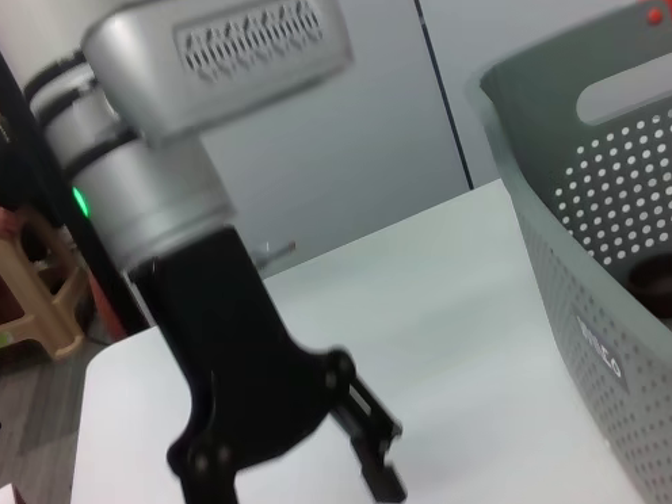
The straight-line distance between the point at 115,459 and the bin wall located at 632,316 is 44.2 centimetres.
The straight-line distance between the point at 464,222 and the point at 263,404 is 42.4 centimetres.
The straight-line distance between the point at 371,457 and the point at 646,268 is 25.5 centimetres.
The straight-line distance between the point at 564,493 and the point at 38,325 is 239.3 centimetres.
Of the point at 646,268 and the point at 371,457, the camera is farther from the point at 646,268.
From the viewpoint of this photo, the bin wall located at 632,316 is 30.6 centimetres away.
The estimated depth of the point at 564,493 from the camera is 44.5 centimetres.
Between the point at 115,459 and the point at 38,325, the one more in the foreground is the point at 115,459.
